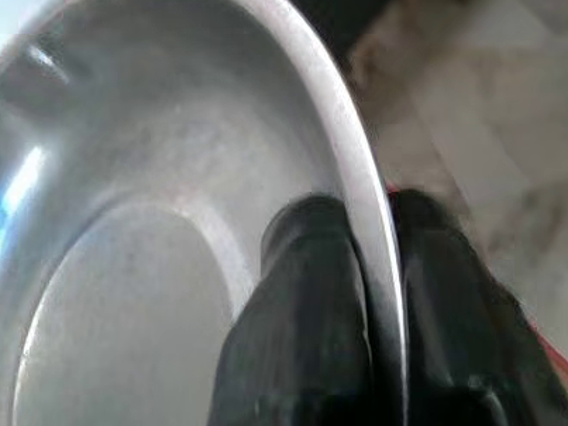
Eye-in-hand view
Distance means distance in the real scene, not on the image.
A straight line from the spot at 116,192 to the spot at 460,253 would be 0.125m long.
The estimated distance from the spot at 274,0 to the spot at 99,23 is 0.071m.
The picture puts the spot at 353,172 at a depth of 0.080m.
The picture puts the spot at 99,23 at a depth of 0.153m.
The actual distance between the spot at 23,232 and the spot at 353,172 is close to 0.145m.
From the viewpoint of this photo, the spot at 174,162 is 0.152m away.
